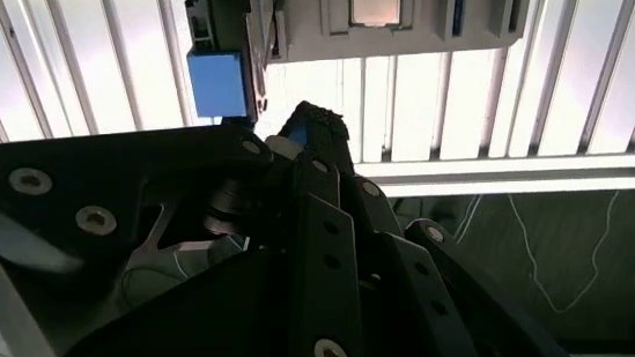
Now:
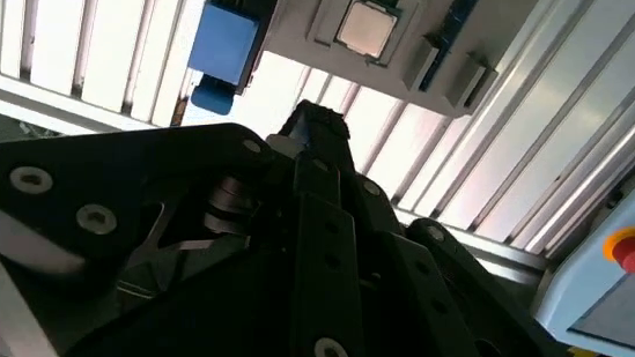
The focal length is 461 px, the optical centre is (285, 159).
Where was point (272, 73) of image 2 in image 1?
[308, 80]
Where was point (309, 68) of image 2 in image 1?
[341, 60]
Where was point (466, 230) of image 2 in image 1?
[576, 153]
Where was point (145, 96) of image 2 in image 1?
hidden
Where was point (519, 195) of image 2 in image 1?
[623, 94]
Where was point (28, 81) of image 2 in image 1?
hidden
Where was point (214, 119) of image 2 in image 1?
hidden
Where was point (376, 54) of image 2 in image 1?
[396, 20]
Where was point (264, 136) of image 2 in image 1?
hidden
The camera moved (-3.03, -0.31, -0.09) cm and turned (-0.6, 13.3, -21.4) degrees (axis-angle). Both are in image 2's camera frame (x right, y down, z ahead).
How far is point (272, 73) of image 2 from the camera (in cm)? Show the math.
In image 1: (308, 80)
Lens distortion: small
Corrected for the turn = (308, 80) rotated by (0.6, -13.3, 21.4) degrees = (231, 69)
Shift in x = 231 - 272 = -41 px
Pixels from centre = 231 - 285 = -54 px
Depth = (focal length * move right - pixels from centre * move ahead) / shift = (461 * (-3.03) - (-54) * (-0.09)) / (-41) = (-1396.83 - 4.86) / (-41) = -1401.69 / (-41) = 34.2 cm
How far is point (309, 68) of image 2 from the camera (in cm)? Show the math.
In image 1: (341, 60)
Lens distortion: small
Corrected for the turn = (341, 60) rotated by (0.6, -13.3, 21.4) degrees = (269, 63)
Shift in x = 269 - 309 = -40 px
Pixels from centre = 269 - 285 = -16 px
Depth = (focal length * move right - pixels from centre * move ahead) / shift = (461 * (-3.03) - (-16) * (-0.09)) / (-40) = (-1396.83 - 1.44) / (-40) = -1398.27 / (-40) = 35.0 cm
